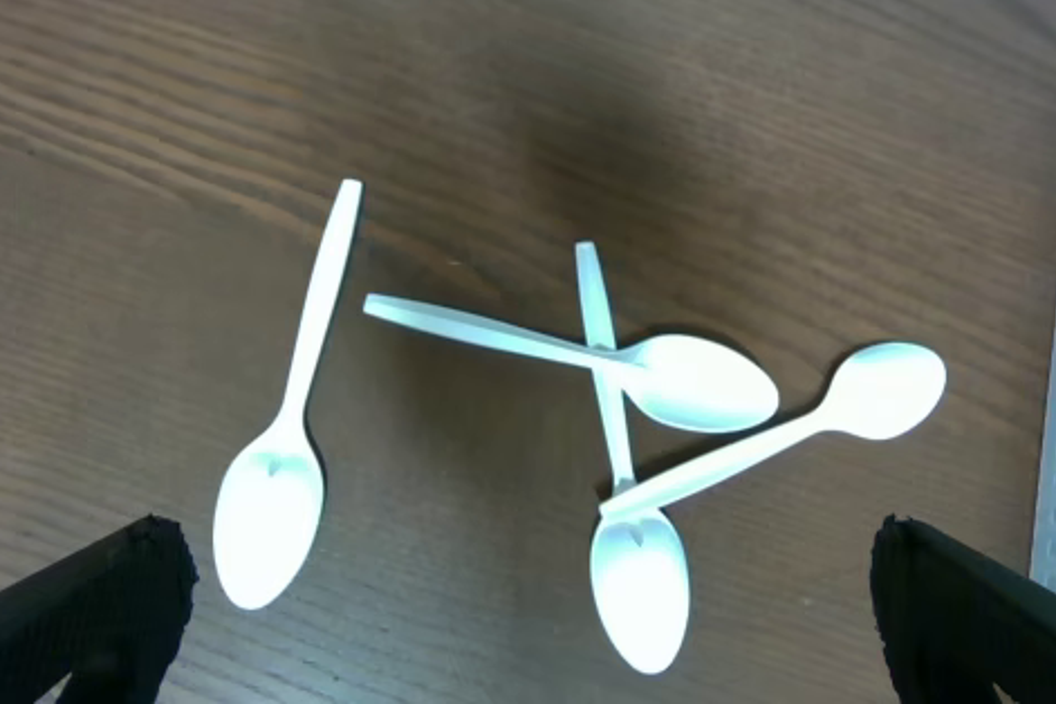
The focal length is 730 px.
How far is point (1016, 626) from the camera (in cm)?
6.8
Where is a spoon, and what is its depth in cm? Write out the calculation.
Location: (272, 492)
Opposite edges: (244, 606), (351, 179)
Size in the image = √((351 − 244)² + (606 − 179)²) = 440 px
Physical size ≈ 17.1 cm
Depth = focal length × physical size ÷ size in the image = 730 × 17.1 ÷ 440 = 28.4 cm
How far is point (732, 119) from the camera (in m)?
0.342
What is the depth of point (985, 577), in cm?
7.4
